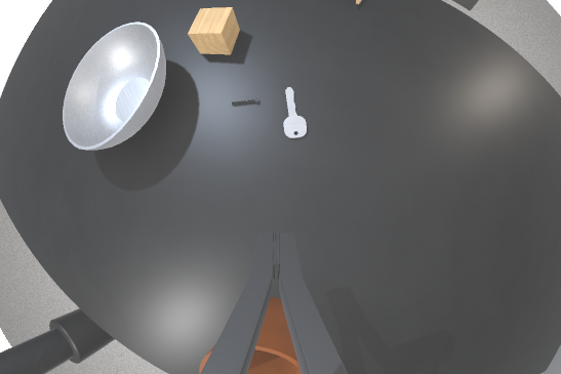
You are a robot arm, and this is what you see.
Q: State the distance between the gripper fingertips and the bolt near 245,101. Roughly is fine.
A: about 149 mm
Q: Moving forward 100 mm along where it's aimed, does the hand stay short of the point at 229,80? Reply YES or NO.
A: YES
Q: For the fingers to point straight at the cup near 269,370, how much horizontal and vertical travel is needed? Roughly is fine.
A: left: 5 mm; down: 130 mm
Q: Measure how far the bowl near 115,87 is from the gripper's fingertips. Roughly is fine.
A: about 279 mm
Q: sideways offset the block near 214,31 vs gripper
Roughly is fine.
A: left: 62 mm
